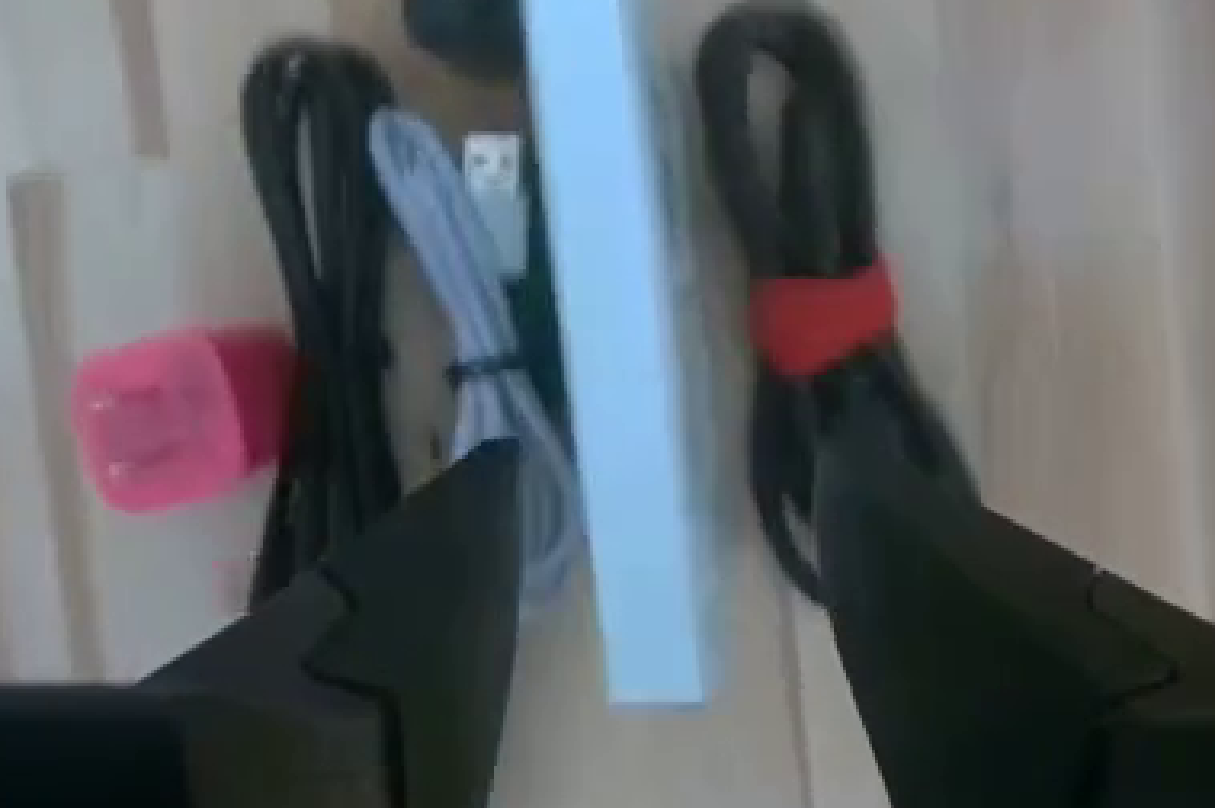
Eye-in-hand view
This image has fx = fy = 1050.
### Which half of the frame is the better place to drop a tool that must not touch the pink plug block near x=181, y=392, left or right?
right

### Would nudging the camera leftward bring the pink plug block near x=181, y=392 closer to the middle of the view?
yes

